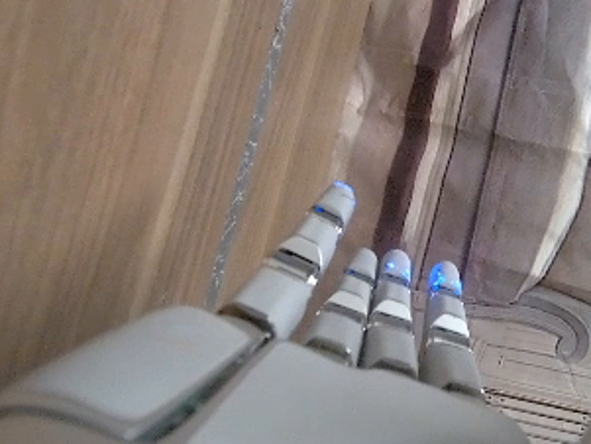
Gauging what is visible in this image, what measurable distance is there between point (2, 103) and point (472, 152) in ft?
1.530

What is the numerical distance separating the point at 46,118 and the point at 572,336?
565 millimetres

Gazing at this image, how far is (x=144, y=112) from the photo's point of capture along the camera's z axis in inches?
8.55

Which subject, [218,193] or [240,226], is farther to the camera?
[240,226]

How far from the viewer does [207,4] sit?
0.799ft

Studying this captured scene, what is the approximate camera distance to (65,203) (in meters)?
0.188

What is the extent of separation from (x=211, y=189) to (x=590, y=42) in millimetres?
494

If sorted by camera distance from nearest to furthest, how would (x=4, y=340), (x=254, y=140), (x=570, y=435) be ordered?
(x=4, y=340), (x=254, y=140), (x=570, y=435)

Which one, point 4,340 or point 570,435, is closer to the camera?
point 4,340

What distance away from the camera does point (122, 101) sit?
0.203m

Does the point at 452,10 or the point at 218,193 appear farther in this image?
the point at 452,10

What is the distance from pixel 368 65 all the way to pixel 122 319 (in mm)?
467

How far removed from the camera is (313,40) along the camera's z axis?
411 millimetres

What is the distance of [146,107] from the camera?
0.713 ft

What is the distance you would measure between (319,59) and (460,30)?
0.788 ft

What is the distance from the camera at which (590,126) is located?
46.2cm

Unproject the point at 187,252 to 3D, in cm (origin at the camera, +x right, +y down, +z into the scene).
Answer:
(-5.5, 1.7, 27.8)

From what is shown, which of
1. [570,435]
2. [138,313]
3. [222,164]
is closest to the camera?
[138,313]

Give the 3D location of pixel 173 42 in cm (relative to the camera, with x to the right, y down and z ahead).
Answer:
(-4.7, -7.1, 22.6)

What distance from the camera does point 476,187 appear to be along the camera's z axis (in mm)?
500

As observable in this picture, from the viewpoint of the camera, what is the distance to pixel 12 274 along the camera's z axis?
17.3 cm

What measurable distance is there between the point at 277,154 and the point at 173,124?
155 millimetres

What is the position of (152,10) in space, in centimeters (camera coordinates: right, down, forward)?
(-5.1, -7.6, 20.7)
